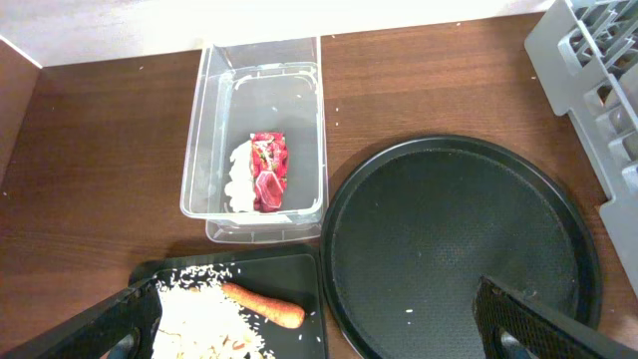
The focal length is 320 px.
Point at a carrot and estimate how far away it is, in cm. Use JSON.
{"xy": [265, 305], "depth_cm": 43.6}
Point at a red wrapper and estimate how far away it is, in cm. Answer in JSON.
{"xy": [266, 172], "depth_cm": 50.3}
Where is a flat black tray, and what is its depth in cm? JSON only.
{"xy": [298, 271], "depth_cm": 46.9}
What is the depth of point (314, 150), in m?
0.540
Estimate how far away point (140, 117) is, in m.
0.604
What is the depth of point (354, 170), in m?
0.500
